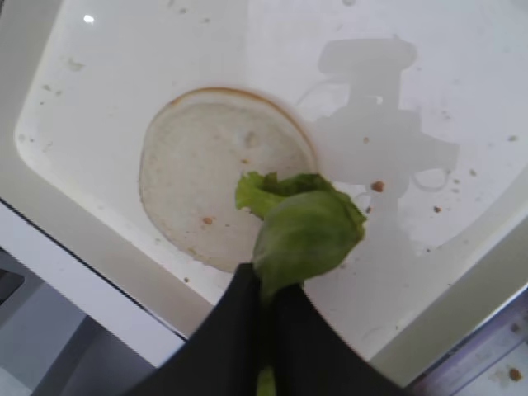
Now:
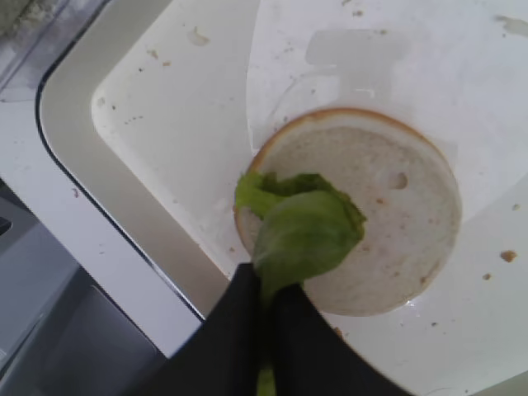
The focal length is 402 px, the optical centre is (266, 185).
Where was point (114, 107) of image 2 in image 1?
[32, 140]
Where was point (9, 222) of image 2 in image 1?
[22, 277]
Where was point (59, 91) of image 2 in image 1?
out of view
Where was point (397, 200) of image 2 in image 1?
[255, 153]
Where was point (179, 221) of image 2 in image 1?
[108, 224]
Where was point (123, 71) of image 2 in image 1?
[30, 108]
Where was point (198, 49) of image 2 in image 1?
[77, 73]
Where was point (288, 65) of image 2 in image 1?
[146, 66]
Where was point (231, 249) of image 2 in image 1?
[155, 238]
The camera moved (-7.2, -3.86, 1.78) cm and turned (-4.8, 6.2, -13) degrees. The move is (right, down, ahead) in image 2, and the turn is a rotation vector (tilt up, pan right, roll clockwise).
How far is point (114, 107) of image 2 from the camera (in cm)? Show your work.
In image 1: (32, 140)
Lens distortion: small
With the camera's turn undone = (32, 140) rotated by (4.8, -6.2, 13) degrees = (-13, 39)
Shift in x = -13 - 114 = -127 px
Pixels from centre = -13 - 266 = -279 px
Depth = (focal length * move right - pixels from centre * move ahead) / shift = (402 * (-7.2) - (-279) * 1.78) / (-127) = (-2894.4 - (-496.62)) / (-127) = -2397.78 / (-127) = 18.9 cm
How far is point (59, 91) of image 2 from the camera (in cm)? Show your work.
In image 1: out of view, so can't triangulate
Estimated depth ≈ 17.7 cm
